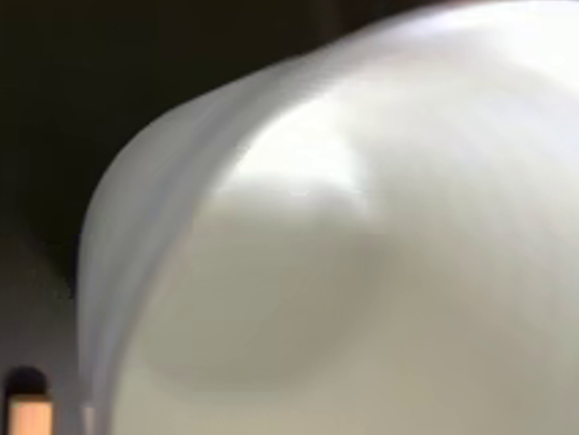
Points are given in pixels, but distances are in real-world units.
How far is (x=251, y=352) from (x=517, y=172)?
5.3cm

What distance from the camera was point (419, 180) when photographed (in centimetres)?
14.2

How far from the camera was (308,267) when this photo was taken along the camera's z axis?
0.504 feet

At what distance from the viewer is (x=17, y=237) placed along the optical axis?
0.148 m

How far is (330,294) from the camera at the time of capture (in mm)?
154

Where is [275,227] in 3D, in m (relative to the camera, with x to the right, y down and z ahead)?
(-0.003, 0.002, 0.152)

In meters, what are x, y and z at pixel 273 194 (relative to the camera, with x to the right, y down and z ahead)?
(-0.003, -0.004, 0.152)

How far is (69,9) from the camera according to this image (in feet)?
0.499

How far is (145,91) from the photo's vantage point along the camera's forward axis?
0.157 metres

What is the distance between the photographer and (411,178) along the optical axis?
0.144 metres

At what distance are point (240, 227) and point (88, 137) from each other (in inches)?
1.22

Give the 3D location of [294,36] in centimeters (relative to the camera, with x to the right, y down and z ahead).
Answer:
(0.0, -3.3, 16.7)

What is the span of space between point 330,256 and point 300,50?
0.131 feet

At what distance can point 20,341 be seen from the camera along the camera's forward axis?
148mm

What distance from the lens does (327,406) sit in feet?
0.489

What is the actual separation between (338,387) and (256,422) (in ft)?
0.048
